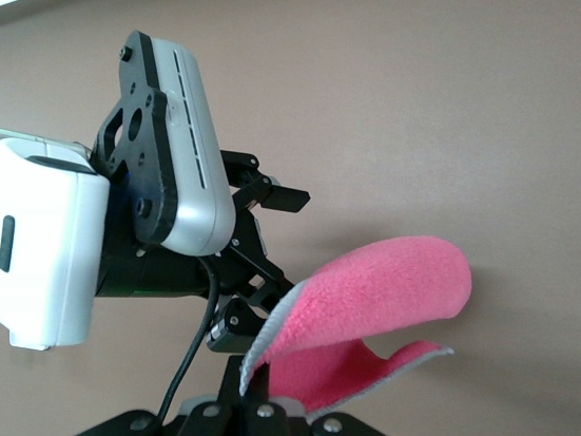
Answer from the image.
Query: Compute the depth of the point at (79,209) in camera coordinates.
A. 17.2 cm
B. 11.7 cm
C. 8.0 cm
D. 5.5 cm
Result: A
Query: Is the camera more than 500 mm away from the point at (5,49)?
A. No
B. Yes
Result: B
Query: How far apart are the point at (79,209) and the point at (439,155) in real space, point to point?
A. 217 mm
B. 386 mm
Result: B
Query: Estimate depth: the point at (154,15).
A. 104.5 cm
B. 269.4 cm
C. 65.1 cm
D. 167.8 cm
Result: C
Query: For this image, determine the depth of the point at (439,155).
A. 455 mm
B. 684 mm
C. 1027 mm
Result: A
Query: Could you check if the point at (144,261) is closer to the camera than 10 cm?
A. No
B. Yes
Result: A
